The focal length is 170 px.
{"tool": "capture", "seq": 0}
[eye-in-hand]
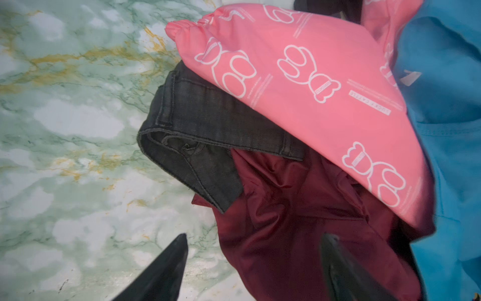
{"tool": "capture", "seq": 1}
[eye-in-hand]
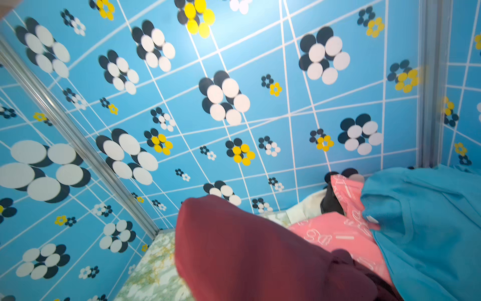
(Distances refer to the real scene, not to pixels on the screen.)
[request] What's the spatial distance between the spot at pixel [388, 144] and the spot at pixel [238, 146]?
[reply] Around 48.8 centimeters.
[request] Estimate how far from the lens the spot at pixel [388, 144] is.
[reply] Around 53.2 centimeters.
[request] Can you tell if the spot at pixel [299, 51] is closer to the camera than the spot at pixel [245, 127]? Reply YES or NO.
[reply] YES.
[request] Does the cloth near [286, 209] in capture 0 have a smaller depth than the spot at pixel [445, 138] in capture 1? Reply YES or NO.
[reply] YES.
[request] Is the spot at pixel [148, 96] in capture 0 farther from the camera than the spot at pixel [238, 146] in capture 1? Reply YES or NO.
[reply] NO.
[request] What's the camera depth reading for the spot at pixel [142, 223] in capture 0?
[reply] Around 21.4 centimeters.
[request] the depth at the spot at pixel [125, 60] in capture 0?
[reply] Around 21.3 centimeters.
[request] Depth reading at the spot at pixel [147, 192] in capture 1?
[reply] Around 80.8 centimeters.
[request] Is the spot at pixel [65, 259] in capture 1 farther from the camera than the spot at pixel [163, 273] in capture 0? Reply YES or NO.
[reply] YES.
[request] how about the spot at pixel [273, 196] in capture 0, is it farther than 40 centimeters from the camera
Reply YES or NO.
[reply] NO.
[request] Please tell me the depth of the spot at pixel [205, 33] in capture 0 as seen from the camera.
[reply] Around 16.6 centimeters.
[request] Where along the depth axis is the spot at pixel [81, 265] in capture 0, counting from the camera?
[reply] Around 19.5 centimeters.
